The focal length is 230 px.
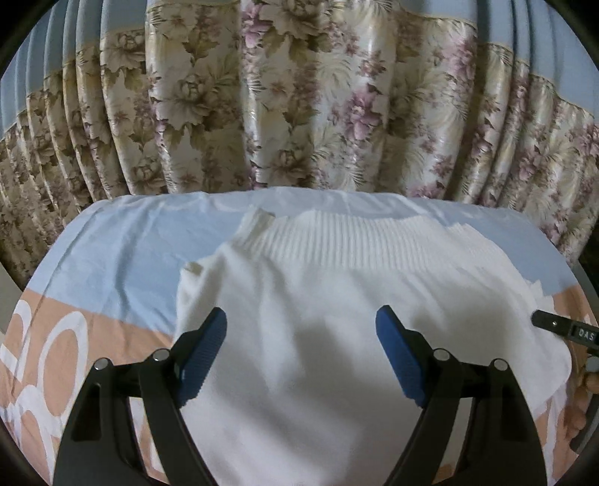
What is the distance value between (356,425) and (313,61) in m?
0.609

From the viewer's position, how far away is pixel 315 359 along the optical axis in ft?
0.521

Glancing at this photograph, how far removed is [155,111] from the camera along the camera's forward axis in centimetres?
35.3

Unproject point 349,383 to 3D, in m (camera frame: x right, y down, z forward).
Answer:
(0.036, 0.101, 0.144)

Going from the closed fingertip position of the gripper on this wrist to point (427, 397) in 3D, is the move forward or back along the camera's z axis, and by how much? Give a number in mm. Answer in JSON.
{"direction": "back", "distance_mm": 75}

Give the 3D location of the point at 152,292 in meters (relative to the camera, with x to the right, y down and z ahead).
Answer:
(-0.154, 0.049, 0.201)

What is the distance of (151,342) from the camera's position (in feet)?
0.530

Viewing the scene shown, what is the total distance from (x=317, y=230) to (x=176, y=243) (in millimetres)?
174

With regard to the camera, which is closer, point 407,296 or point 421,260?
point 407,296

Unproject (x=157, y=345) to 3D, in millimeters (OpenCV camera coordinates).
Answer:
(-125, 88, 160)

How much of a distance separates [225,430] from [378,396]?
0.109 m

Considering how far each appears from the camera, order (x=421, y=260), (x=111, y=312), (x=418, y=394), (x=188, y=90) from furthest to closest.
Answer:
(x=188, y=90) → (x=421, y=260) → (x=111, y=312) → (x=418, y=394)

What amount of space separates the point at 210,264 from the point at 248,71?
400 mm

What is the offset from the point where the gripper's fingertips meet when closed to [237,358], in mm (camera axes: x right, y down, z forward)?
(-45, 47, 18)

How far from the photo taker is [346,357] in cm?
16.0

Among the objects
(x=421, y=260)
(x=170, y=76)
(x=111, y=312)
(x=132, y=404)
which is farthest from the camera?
(x=170, y=76)

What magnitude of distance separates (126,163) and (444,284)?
720 mm

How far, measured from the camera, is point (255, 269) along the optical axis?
221 millimetres

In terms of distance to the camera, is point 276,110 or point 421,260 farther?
point 276,110

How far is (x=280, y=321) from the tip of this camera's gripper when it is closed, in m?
0.061

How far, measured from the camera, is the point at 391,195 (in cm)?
34.9

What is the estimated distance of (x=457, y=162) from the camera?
487mm

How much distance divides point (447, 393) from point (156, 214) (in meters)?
0.370

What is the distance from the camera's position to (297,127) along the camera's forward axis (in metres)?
0.503

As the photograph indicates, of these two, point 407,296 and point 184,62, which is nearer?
point 407,296

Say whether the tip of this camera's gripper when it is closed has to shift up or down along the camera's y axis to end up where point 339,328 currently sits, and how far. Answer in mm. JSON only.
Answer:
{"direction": "down", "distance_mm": 33}

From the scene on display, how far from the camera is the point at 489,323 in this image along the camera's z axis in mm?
170
